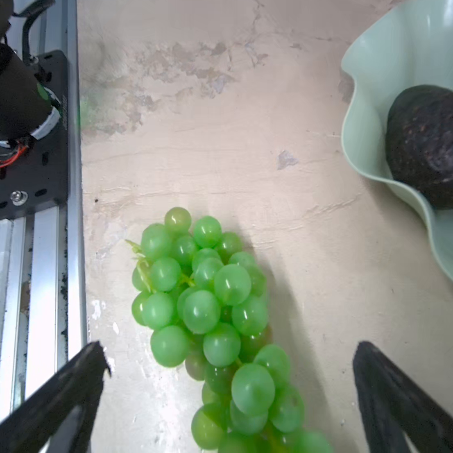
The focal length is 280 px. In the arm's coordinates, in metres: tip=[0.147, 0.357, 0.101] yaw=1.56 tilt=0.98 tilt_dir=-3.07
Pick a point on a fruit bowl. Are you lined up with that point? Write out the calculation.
Fruit bowl: pixel (415, 38)
Where the gripper would land if lowered straight down: (237, 363)
Gap right in the picture ≈ 0.143 m
Gap up in the picture ≈ 0.203 m
Picture right, in the arm's axes = (cos(yaw), sin(yaw)) = (cos(1.56), sin(1.56)) = (0.011, 1.000)
Picture up, in the arm's axes = (-sin(yaw), cos(yaw)) = (-1.000, 0.011)
Move = gap right × picture right + gap up × picture up = 0.143 × (0.011, 1.000) + 0.203 × (-1.000, 0.011) = (-0.201, 0.145) m
New position = tip + move = (0.147, 0.357) + (-0.201, 0.145) = (-0.054, 0.502) m
Distance to move = √((-0.201)² + 0.145²) = 0.248 m
Lined up (within 0.02 m)? 0.248 ≥ 0.02, so no
